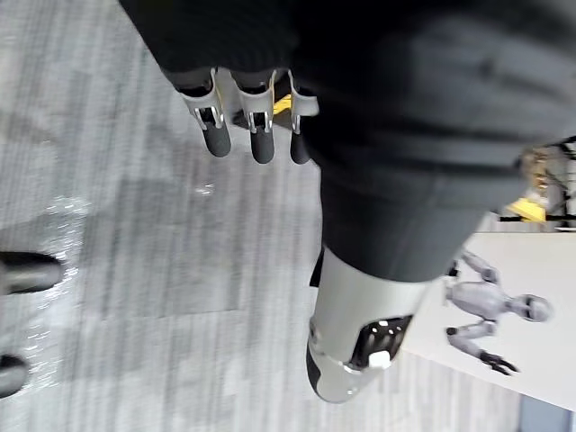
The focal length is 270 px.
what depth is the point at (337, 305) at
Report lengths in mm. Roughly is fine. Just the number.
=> 105
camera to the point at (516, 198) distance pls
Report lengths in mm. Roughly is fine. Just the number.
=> 64
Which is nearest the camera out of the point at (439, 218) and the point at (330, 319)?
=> point at (439, 218)
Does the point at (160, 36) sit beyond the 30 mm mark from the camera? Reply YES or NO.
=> YES
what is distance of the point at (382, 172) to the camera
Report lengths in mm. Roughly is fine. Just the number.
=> 60
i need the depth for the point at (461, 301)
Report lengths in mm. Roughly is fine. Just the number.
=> 807
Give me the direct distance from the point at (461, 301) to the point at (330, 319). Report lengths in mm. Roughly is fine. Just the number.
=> 866
